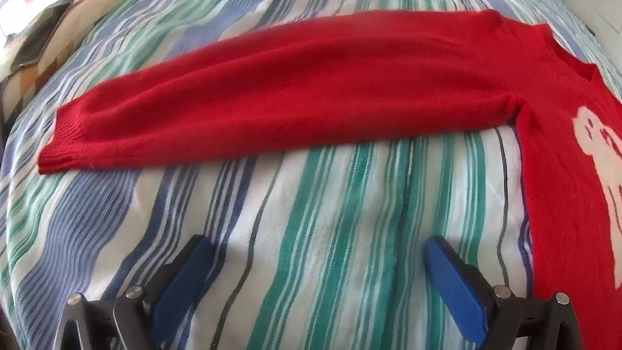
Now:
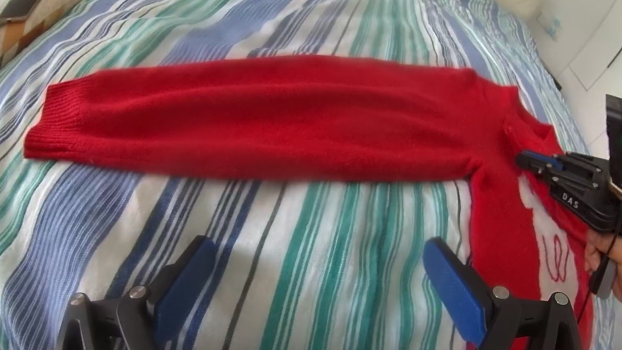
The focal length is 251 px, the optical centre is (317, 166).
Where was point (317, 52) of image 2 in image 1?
[314, 16]
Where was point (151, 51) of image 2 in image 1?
[150, 56]
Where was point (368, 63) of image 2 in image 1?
[372, 14]
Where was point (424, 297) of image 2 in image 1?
hidden
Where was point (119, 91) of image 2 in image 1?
[118, 98]
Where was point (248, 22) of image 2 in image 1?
[242, 8]
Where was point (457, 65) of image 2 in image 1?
[479, 9]
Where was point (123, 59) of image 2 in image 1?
[123, 68]
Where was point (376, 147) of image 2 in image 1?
[390, 99]
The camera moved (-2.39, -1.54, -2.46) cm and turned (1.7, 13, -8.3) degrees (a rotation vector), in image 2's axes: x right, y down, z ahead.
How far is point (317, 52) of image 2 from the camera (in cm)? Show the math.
In image 1: (314, 16)
Lens distortion: too large to triangulate
Estimated depth ≈ 19.5 cm
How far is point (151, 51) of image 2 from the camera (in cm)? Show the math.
In image 1: (150, 56)
Lens distortion: too large to triangulate
Estimated depth ≈ 14.8 cm
